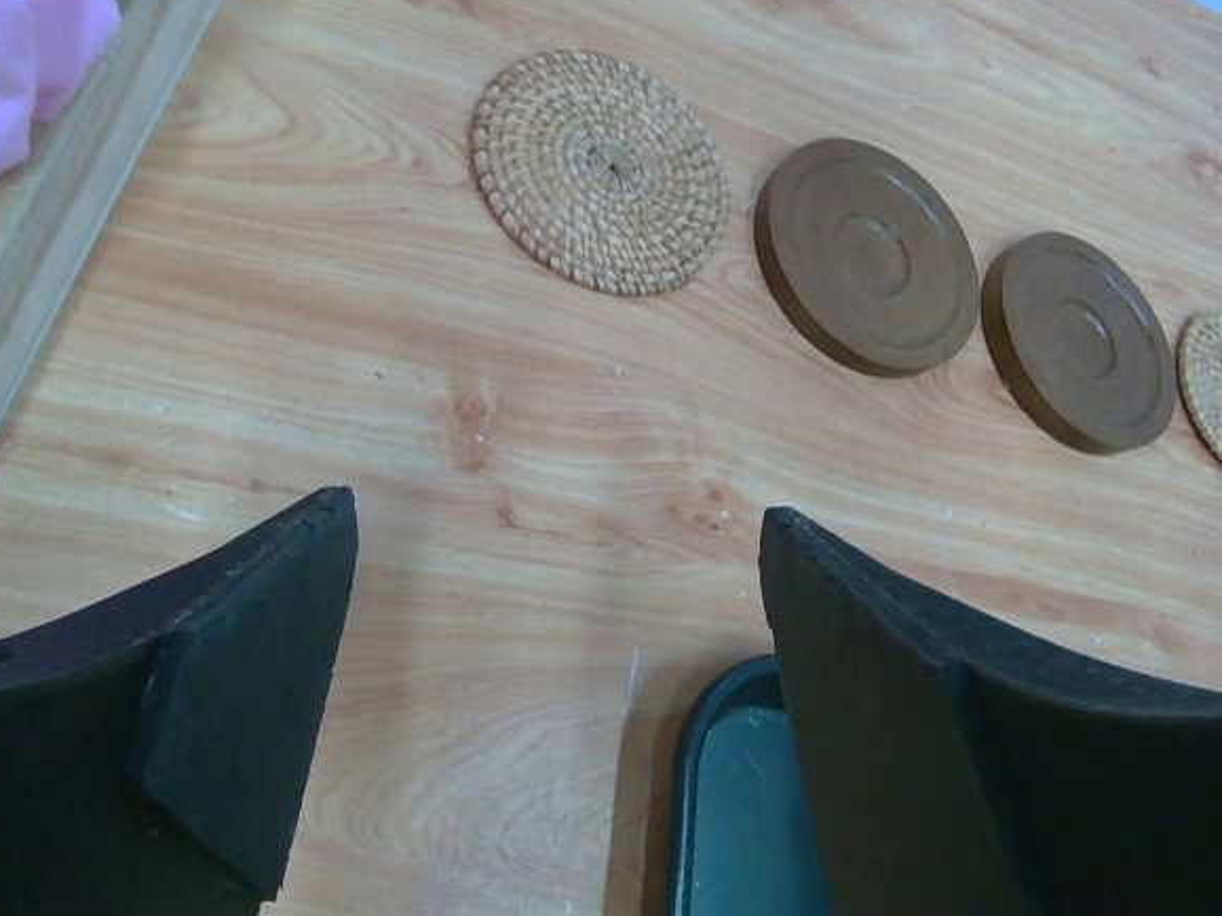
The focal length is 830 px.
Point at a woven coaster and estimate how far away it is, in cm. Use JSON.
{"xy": [600, 172], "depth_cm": 31.7}
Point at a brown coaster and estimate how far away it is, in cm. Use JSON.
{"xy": [864, 252], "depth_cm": 35.0}
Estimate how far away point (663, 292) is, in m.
0.315
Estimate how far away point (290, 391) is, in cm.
25.2
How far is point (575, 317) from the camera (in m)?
0.297
